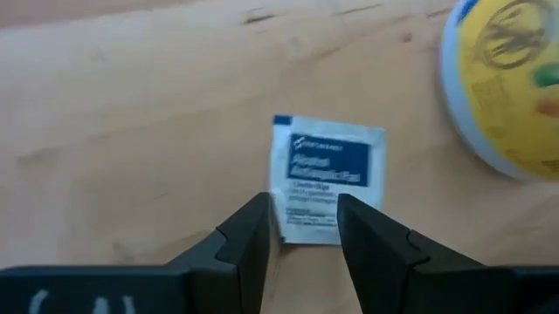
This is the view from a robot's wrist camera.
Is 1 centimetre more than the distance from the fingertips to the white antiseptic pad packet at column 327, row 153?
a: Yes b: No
b
